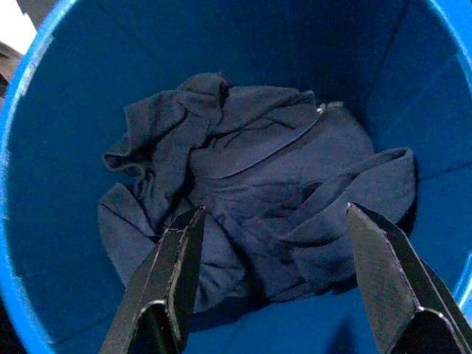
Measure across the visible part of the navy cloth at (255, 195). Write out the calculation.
Actual size ~ 21.9 cm
Edges: (237, 296), (276, 87)
Size in the image = sqrt((276 - 237)**2 + (296 - 87)**2) = 213 px
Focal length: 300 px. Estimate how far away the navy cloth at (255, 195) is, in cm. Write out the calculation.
Distance from the camera = focal length * actual size / size in the image = 300 * 21.9 / 213 = 30.8 cm
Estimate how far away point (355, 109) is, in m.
0.29
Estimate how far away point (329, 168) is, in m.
0.28
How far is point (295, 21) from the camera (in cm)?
23.4
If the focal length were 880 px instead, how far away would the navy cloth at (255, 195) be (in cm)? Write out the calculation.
Distance from the camera = focal length * actual size / size in the image = 880 * 21.9 / 213 = 90.5 cm
